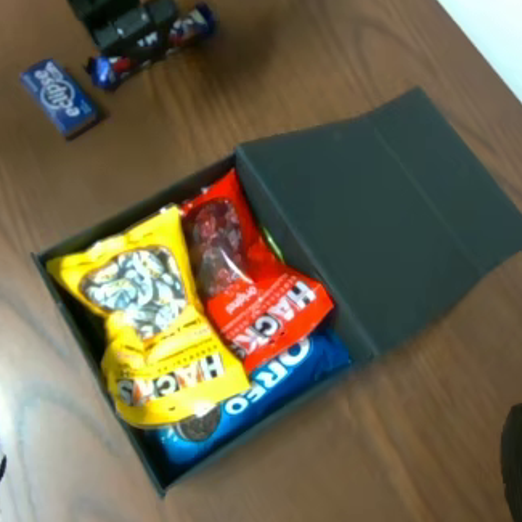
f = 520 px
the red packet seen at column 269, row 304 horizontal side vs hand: right
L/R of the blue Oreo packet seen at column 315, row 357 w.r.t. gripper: right
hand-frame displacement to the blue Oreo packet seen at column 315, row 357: 2.3 inches to the right, 7.0 inches down and 10.9 inches forward
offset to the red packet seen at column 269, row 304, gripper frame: 0.8 inches to the right, 5.2 inches down and 11.1 inches forward
